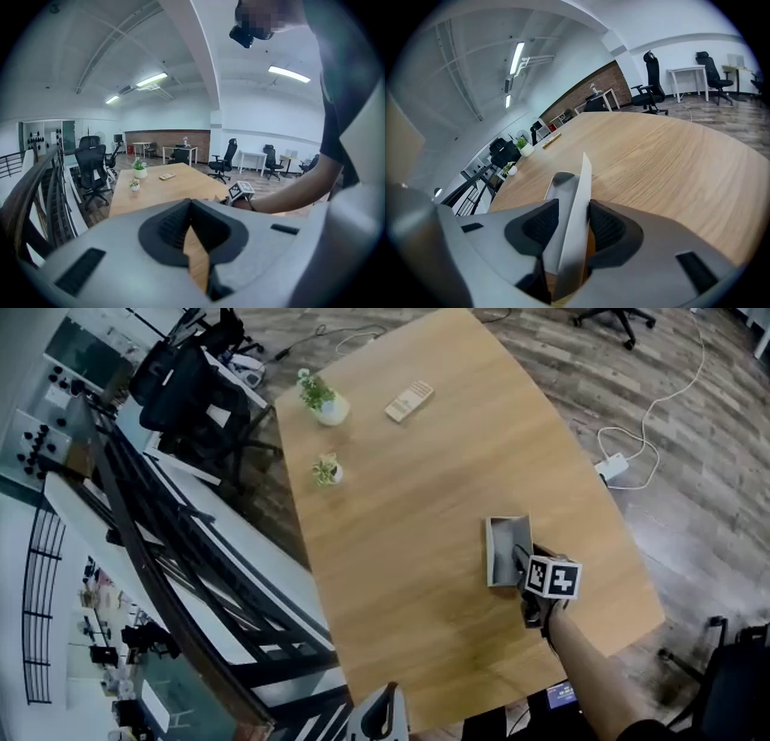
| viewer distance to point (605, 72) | 2.07 meters |
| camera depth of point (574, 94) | 3.15 meters |
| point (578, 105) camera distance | 2.67 meters |
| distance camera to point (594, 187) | 0.14 meters |
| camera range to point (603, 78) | 2.24 meters |
